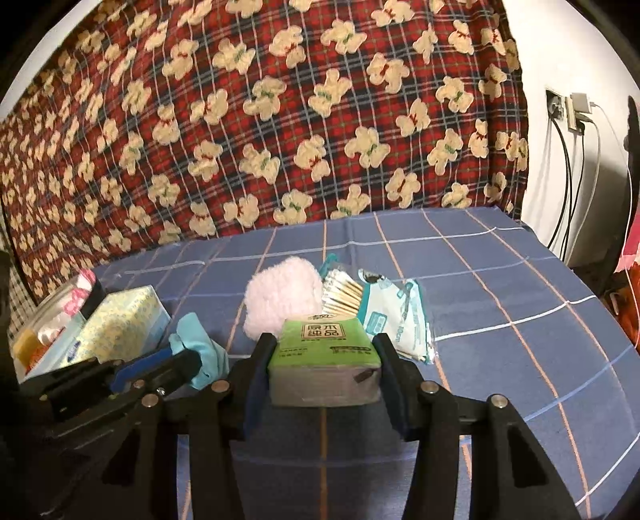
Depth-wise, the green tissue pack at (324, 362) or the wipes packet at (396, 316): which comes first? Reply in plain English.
The green tissue pack sits closer.
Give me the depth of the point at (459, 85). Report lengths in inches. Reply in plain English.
About 11.1 in from the camera.
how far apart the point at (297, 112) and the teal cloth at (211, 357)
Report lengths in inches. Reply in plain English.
About 14.6 in.
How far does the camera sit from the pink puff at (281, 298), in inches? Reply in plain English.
Close to 7.2 in.
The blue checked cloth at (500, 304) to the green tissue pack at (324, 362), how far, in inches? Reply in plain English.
My estimate is 8.0 in.
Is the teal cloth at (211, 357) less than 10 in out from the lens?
Yep
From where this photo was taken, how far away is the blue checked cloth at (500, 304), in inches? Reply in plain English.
About 7.8 in from the camera.
